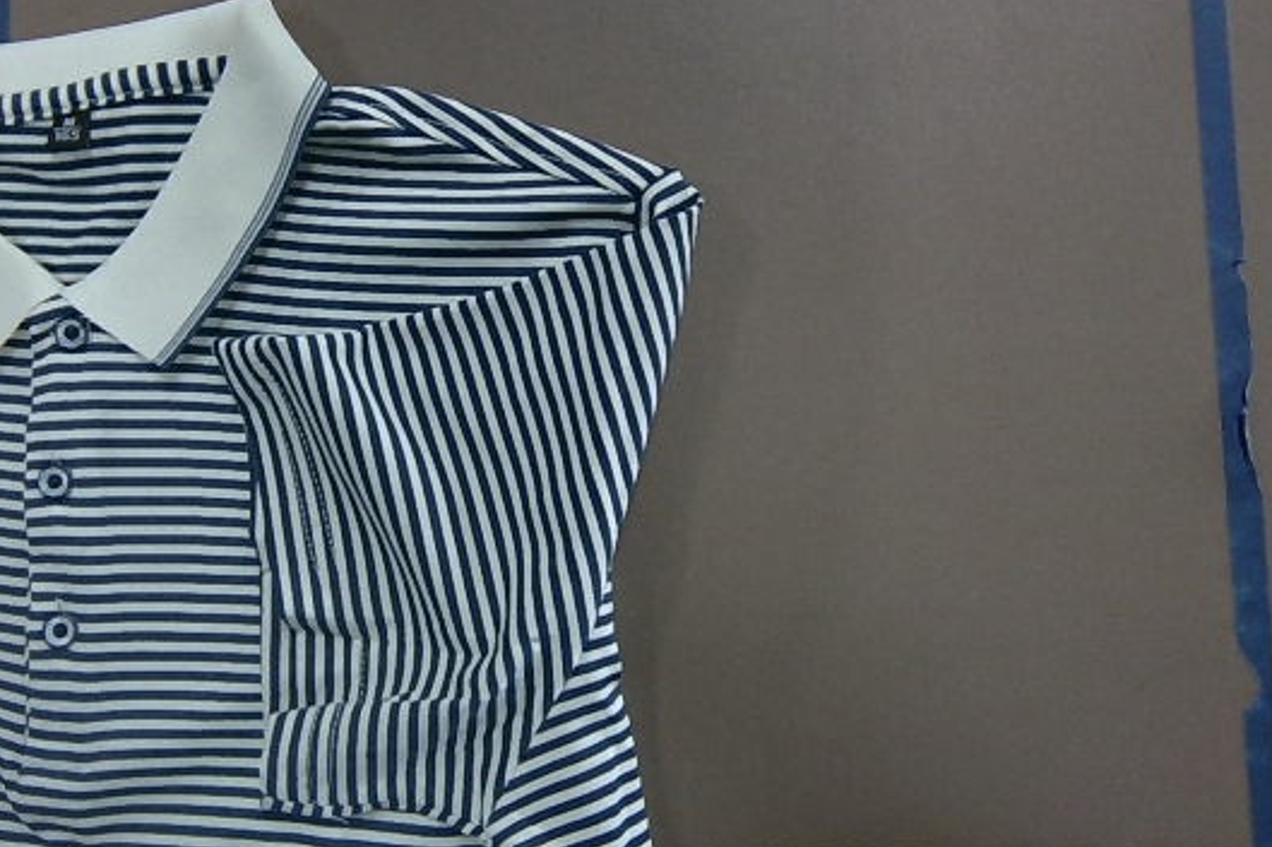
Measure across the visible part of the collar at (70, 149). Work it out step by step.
Real size ≈ 10.4 cm
Opposite edges: (51, 36), (102, 327)
Size in the image = sqrt((102 - 51)^2 + (327 - 36)^2) = 295 px
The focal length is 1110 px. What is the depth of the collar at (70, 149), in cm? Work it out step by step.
Depth = focal length * real size / size in the image = 1110 * 10.4 / 295 = 39.1 cm
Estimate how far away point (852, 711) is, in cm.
33.9
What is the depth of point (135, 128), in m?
0.376
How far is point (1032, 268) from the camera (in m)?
0.342
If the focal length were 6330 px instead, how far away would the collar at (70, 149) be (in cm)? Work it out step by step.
Depth = focal length * real size / size in the image = 6330 * 10.4 / 295 = 223.2 cm
